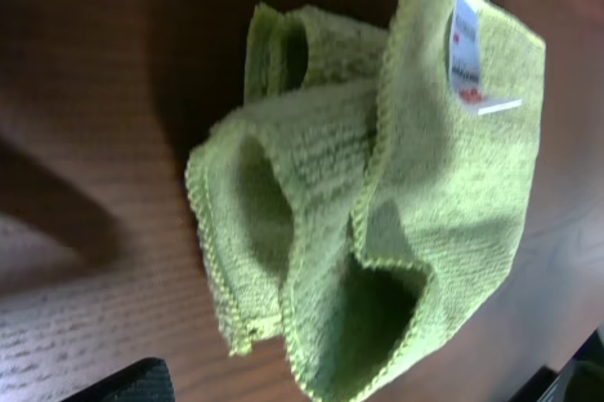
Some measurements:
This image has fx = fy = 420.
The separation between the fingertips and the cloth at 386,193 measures 1.8 inches.
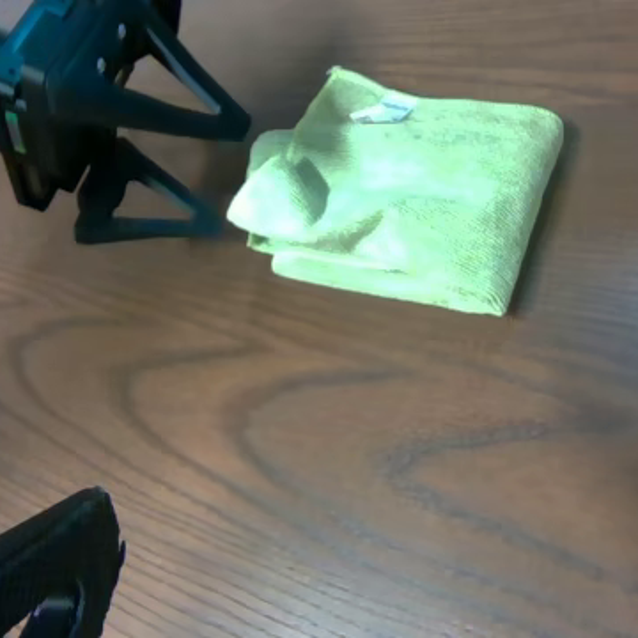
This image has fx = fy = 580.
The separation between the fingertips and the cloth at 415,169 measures 8.7 inches.
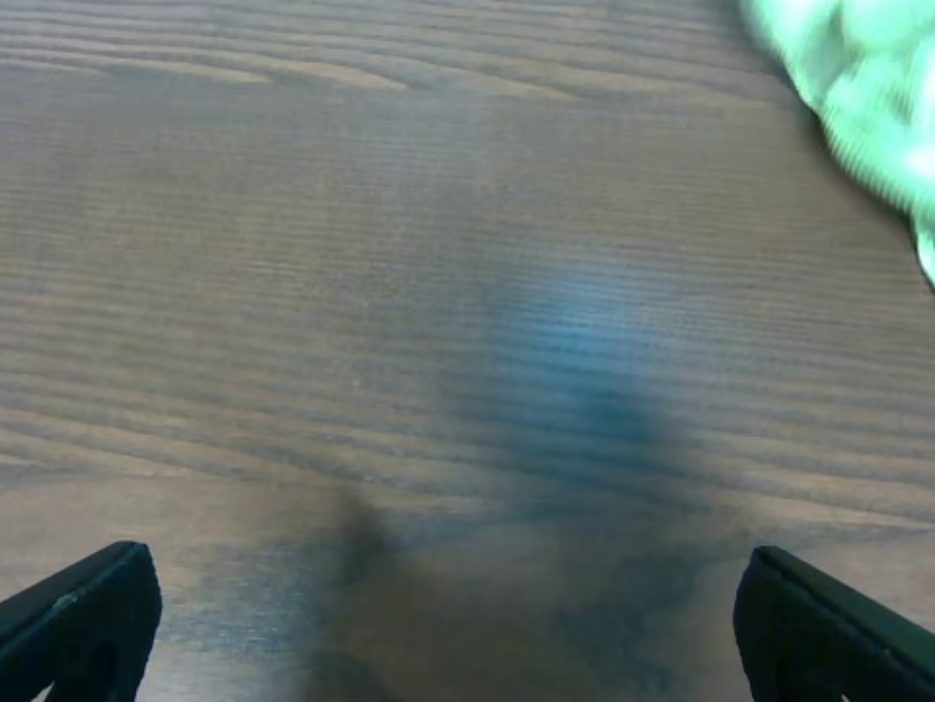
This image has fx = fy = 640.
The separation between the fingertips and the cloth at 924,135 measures 10.9 inches.
